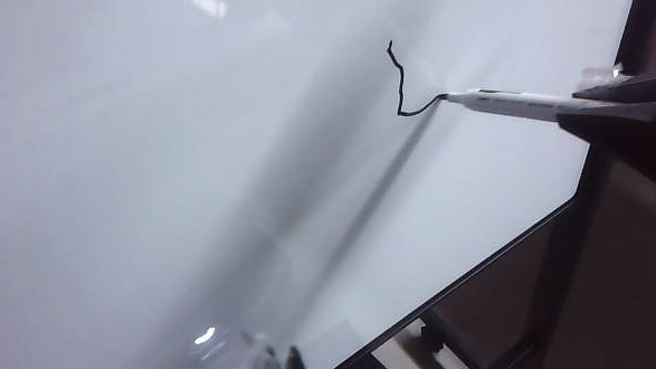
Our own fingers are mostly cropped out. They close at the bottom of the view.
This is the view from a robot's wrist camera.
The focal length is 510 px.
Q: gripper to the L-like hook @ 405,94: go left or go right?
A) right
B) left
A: A)
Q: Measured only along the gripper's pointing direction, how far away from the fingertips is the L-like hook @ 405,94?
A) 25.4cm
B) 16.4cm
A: A)
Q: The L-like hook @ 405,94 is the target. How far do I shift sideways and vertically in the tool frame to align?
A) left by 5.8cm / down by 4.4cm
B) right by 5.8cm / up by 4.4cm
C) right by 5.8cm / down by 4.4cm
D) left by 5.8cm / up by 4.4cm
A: C)
